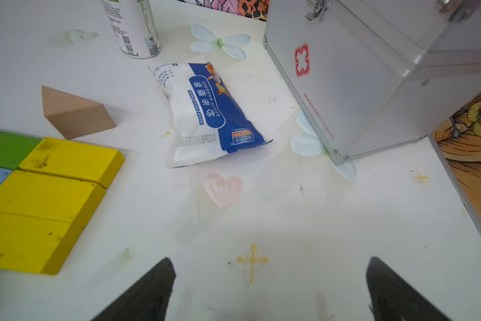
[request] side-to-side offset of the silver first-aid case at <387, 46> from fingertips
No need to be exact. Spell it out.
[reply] Right: eighty-seven millimetres.
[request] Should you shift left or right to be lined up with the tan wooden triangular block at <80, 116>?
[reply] Left.
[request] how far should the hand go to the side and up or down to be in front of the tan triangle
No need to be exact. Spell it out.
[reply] Left: one hundred ninety-two millimetres, up: forty-eight millimetres.
